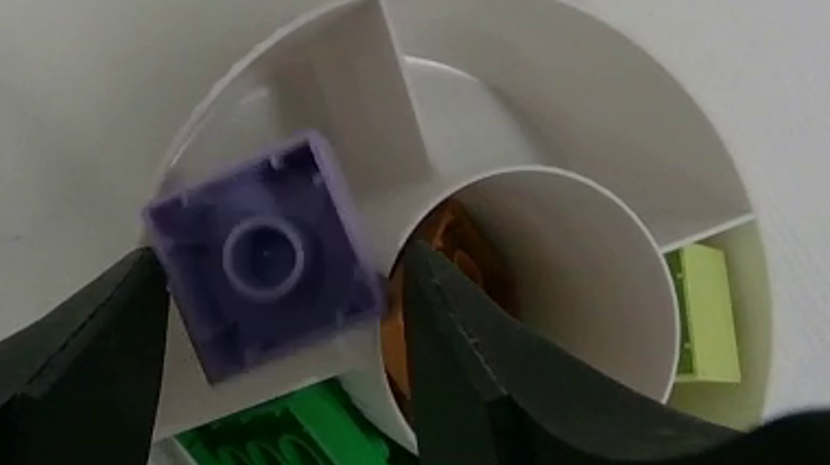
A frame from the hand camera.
Q: If this photo were flipped top-to-bottom, would the green lego at 710,359 appear to the right or left of the lavender lego at 258,245?
A: Right
Q: If this image were projected onto a see-through screen, is the lavender lego at 258,245 on the right or left for viewers behind the screen?
A: Right
Q: If the gripper moves right in the camera's view, relative to the green lego at 710,359 is it heading toward it or away from it?
A: Toward it
Q: Sweeping a ruler's edge bottom-to-top across the picture, which object does it meet first, the lavender lego at 258,245 or the green lego at 710,359?
A: The green lego
